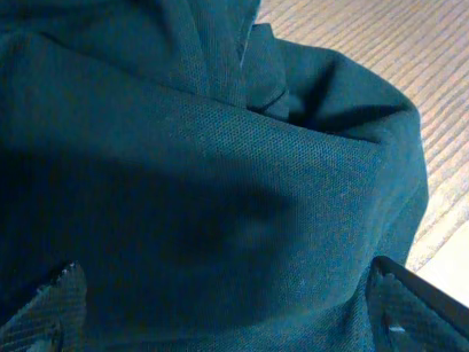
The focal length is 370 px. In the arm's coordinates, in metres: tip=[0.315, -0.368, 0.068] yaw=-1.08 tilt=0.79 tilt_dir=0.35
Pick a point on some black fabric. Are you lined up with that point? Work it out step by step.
Black fabric: at (94, 124)
Where the gripper would land if it went straight down: (203, 276)
Gap right in the picture ≈ -0.038 m
Gap up in the picture ≈ 0.048 m
Picture right, in the arm's axes = (cos(yaw), sin(yaw)) = (cos(-1.08), sin(-1.08)) = (0.471, -0.882)
Picture up, in the arm's axes = (-sin(yaw), cos(yaw)) = (0.882, 0.471)
Move = gap right * picture right + gap up * picture up = -0.038 * (0.471, -0.882) + 0.048 * (0.882, 0.471) = (0.024, 0.056) m
New position = tip + move = (0.315, -0.368) + (0.024, 0.056) = (0.339, -0.312) m
Distance to move = sqrt(0.024^2 + 0.056^2) = 0.061 m
Lined up (within 0.02 m)? 0.061 >= 0.02, so no
